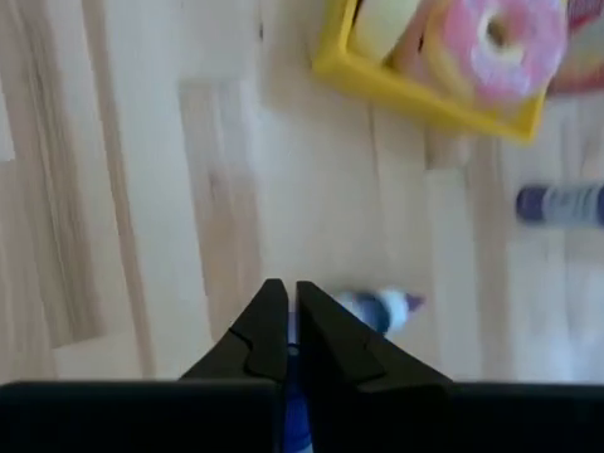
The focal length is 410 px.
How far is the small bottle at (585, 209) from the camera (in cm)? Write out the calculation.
True size ≈ 3.0 cm
Edges: (585, 185), (585, 225)
Apparent size = 225 - 185 = 40 px
Depth = focal length · true size / apparent size = 410 · 3.0 / 40 = 30.8 cm
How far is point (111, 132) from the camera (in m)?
0.22
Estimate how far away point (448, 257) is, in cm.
31.9
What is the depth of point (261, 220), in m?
0.26
